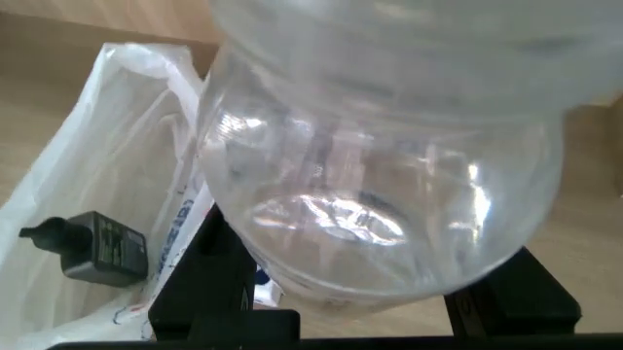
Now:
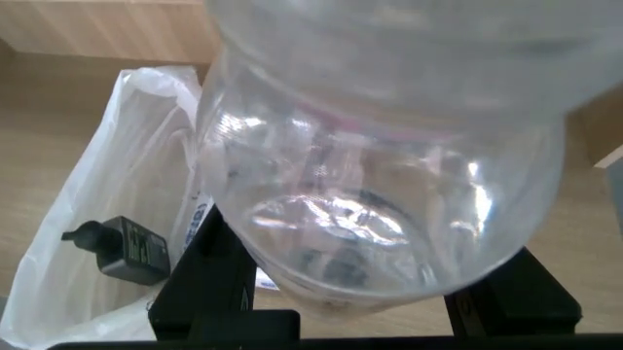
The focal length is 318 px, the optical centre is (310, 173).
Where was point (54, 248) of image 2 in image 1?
[9, 245]
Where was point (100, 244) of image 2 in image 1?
[66, 243]
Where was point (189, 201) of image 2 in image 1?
[174, 196]
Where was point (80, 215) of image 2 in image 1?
[44, 209]
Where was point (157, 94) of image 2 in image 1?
[145, 74]
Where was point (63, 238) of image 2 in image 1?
[21, 235]
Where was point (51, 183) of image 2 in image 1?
[24, 162]
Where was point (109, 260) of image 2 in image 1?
[75, 261]
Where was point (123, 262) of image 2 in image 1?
[90, 264]
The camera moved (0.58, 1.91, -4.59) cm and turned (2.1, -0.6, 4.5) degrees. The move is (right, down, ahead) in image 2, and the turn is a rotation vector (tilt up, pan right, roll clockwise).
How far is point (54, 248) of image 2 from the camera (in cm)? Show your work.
Same point in image 1: (9, 245)
Lens distortion: small
Corrected for the turn = (9, 245) rotated by (-2.1, 0.6, -4.5) degrees = (19, 280)
Disparity in x = 19 - 54 = -35 px
Pixels from centre = 19 - 310 = -291 px
Depth = (focal length * move right - pixels from centre * move ahead) / disparity = (318 * 0.58 - (-291) * (-4.59)) / (-35) = (184.44 - 1335.69) / (-35) = -1151.25 / (-35) = 32.9 cm
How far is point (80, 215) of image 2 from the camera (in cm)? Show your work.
Same point in image 1: (44, 209)
Lens distortion: small
Corrected for the turn = (44, 209) rotated by (-2.1, 0.6, -4.5) degrees = (52, 241)
Disparity in x = 52 - 80 = -28 px
Pixels from centre = 52 - 310 = -258 px
Depth = (focal length * move right - pixels from centre * move ahead) / disparity = (318 * 0.58 - (-258) * (-4.59)) / (-28) = (184.44 - 1184.22) / (-28) = -999.78 / (-28) = 35.7 cm
